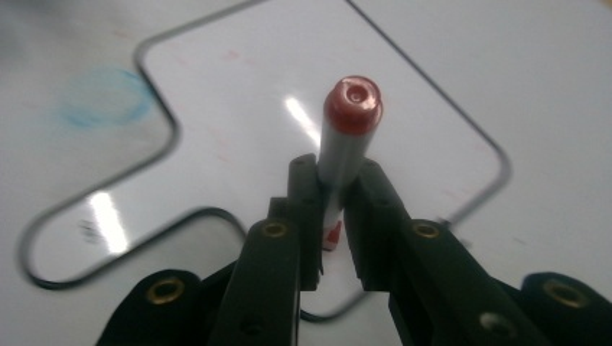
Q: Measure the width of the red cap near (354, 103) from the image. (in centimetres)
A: Probably around 1.3 centimetres.
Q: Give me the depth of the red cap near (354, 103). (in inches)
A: Roughly 2.7 inches.
